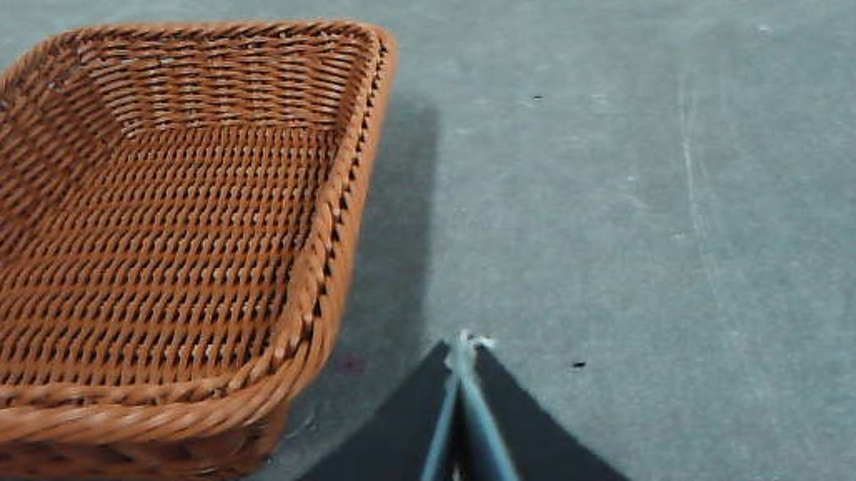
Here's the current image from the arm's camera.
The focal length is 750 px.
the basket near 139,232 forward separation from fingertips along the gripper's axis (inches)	8
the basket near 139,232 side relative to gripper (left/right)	left
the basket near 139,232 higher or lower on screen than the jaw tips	higher
